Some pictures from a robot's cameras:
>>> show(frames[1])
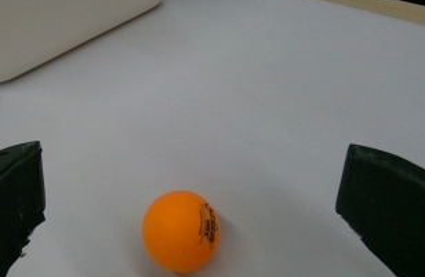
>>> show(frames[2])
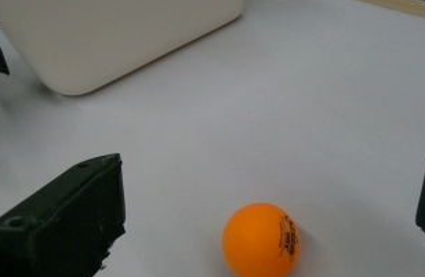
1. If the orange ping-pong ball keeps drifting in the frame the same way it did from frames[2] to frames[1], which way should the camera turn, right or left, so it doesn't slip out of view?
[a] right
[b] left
[b] left
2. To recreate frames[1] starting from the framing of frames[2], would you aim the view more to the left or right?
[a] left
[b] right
[b] right
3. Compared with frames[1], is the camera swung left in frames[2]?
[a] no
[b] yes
[b] yes
